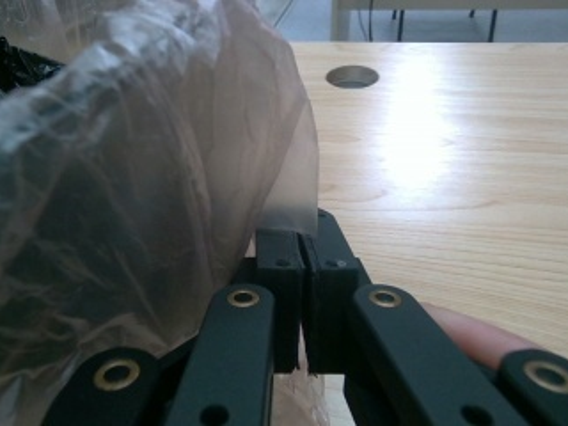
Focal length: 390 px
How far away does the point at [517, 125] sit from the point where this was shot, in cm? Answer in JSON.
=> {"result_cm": 30.4}
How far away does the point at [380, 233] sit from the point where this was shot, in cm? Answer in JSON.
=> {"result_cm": 23.3}
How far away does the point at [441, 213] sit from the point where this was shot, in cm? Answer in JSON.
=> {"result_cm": 24.1}
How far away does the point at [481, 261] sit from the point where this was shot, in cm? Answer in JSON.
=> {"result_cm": 21.5}
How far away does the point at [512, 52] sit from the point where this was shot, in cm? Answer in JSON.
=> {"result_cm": 39.3}
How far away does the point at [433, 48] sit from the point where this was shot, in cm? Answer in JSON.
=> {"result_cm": 41.0}
